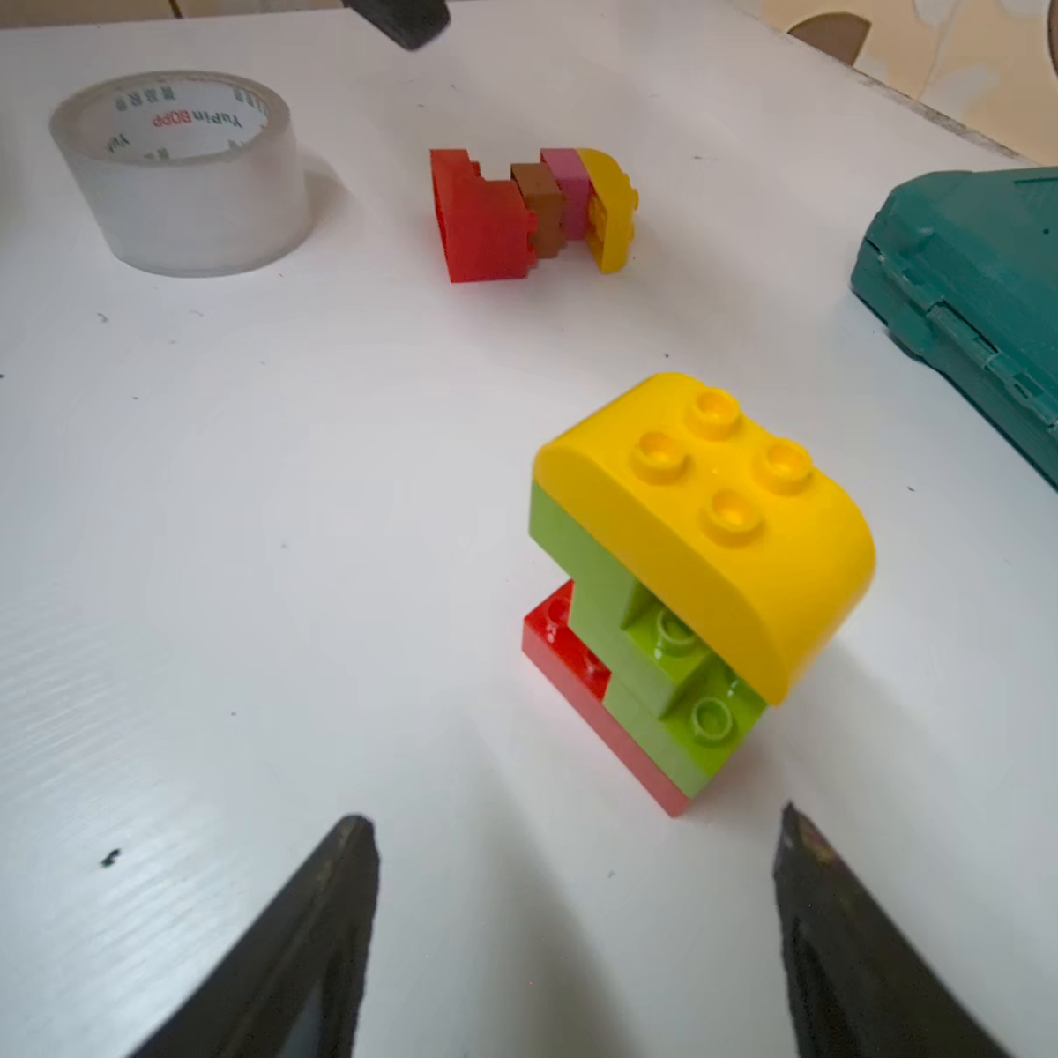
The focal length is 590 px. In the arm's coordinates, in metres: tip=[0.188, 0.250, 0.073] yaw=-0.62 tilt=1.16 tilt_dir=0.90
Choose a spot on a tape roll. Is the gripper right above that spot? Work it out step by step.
Tape roll: pixel (180, 173)
Where the gripper would land: (550, 920)
Offset right in the picture ≈ -0.173 m
Offset up in the picture ≈ 0.245 m
Picture right, in the arm's axes = (cos(yaw), sin(yaw)) = (cos(-0.62), sin(-0.62)) = (0.814, -0.581)
Picture up, in the arm's axes = (-sin(yaw), cos(yaw)) = (0.581, 0.814)
Move = offset right × picture right + offset up × picture up = -0.173 × (0.814, -0.581) + 0.245 × (0.581, 0.814) = (0.002, 0.300) m
Target = tip + move = (0.188, 0.250) + (0.002, 0.300) = (0.190, 0.550) m
Distance to move = √(0.002² + 0.300²) = 0.300 m
Lined up (within 0.02 m)? 0.300 ≥ 0.02, so no
